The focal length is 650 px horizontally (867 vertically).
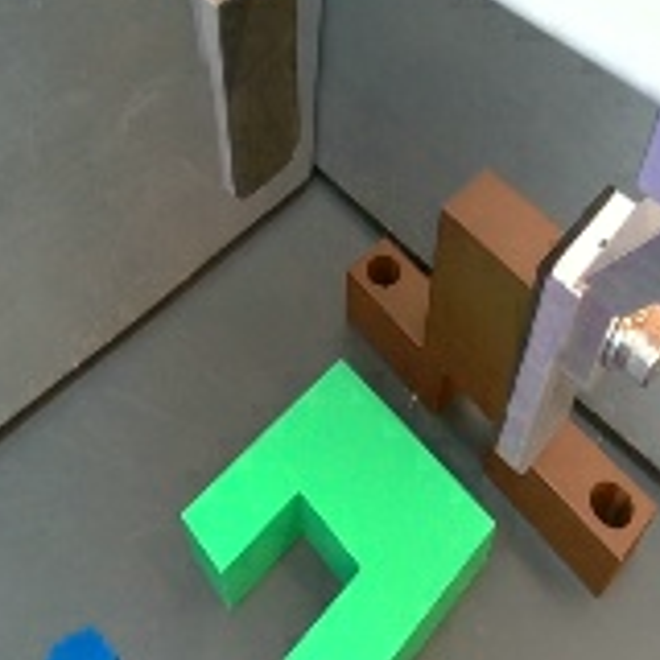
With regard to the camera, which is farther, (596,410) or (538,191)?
(538,191)

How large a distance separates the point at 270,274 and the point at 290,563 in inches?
5.81

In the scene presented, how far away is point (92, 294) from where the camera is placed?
36.3cm

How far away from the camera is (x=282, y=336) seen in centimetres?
37.7

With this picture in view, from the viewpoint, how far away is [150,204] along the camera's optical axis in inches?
14.95

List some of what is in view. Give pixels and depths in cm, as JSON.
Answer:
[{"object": "brown wooden upright block", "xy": [484, 290], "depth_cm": 27.7}]

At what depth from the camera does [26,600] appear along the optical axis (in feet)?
0.966

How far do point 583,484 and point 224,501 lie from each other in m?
0.163

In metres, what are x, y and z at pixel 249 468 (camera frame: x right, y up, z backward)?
(-0.037, -0.048, -0.296)

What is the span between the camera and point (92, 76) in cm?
36.0

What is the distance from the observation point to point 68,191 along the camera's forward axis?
355 millimetres

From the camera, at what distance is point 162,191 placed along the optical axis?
38.4 cm

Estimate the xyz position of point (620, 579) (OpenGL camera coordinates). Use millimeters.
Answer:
(138, -89, -297)

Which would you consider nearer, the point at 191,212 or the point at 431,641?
the point at 431,641

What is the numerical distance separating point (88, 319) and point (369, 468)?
17.4cm

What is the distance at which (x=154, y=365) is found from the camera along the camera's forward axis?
1.200ft

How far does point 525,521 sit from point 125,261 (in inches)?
9.54

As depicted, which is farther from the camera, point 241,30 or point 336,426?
point 336,426
